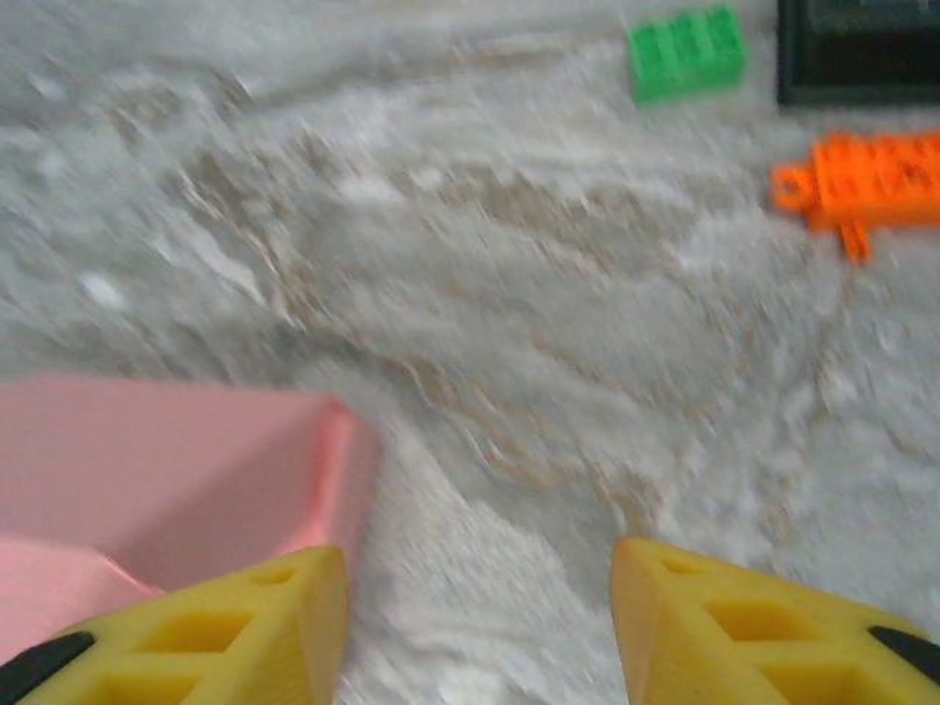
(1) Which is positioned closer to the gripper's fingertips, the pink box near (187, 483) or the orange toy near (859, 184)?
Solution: The pink box
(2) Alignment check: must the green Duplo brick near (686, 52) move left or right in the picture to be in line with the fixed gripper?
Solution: Left
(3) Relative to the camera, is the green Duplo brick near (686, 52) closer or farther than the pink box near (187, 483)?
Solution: Farther
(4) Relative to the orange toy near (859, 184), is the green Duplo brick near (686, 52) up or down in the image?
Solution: Up
